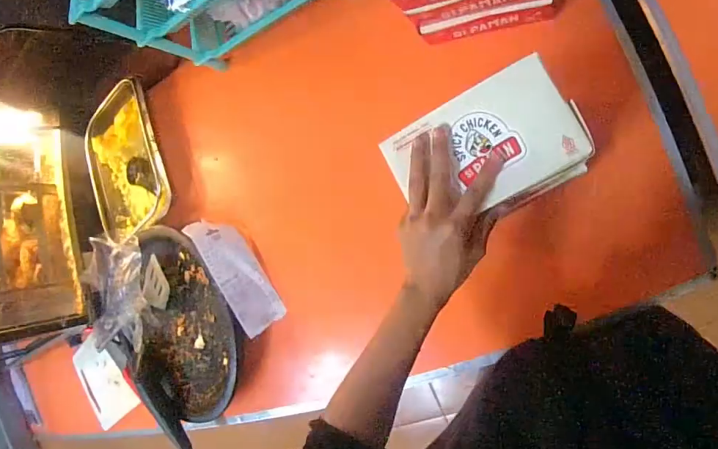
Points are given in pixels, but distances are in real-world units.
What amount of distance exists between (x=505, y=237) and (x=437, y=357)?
19.1 centimetres

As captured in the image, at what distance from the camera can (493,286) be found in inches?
22.81

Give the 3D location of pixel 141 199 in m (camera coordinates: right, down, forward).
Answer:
(-0.468, -0.044, 0.872)

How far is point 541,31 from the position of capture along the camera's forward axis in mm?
567

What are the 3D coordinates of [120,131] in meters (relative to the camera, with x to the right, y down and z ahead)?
(-0.502, -0.173, 0.813)

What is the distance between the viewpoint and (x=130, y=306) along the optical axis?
0.775 meters

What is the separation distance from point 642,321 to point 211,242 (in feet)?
2.043

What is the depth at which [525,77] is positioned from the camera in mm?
380

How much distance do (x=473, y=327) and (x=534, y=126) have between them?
30.7 centimetres

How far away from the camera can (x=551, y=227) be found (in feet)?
1.803

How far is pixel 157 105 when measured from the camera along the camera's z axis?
2.684 ft

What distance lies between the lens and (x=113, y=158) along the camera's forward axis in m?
0.865

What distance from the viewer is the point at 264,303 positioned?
0.713 m

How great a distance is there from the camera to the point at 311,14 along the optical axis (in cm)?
69.0

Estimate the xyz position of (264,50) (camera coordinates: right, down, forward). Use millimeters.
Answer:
(-178, -289, 729)

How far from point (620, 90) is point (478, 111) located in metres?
0.253
